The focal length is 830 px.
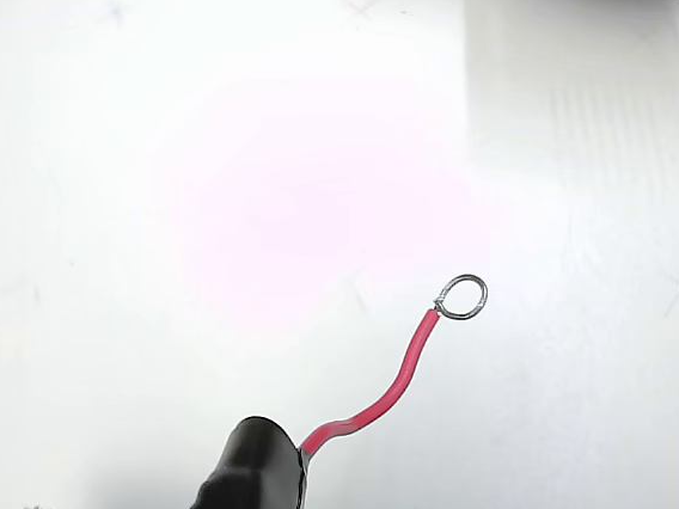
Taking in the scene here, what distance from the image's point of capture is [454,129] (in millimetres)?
276

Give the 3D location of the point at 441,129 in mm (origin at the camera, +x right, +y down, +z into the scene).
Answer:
(34, -42, 276)

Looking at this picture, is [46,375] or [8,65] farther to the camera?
[8,65]

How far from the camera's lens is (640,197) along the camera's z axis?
0.256 m

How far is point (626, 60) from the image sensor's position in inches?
11.15

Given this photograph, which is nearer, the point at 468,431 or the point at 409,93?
the point at 468,431

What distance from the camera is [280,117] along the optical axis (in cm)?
28.7

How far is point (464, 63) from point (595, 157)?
0.060 m

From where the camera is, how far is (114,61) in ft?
1.017

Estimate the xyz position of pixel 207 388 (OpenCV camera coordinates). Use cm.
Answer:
(-3.9, 4.0, 24.1)

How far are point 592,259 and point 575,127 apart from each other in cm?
5.2

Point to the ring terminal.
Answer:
(462, 298)

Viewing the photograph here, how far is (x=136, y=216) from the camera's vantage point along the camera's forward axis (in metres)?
0.274

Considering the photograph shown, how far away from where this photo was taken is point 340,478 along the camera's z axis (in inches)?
8.78

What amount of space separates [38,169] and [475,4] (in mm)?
178

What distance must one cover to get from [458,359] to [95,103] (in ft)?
0.556

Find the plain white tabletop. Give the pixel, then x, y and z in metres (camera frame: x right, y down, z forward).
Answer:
(134,215), at (-0.070, -0.013, 0.274)

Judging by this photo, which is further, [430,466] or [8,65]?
[8,65]

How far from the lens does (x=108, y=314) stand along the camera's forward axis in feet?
0.845

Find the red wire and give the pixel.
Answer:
(398, 388)
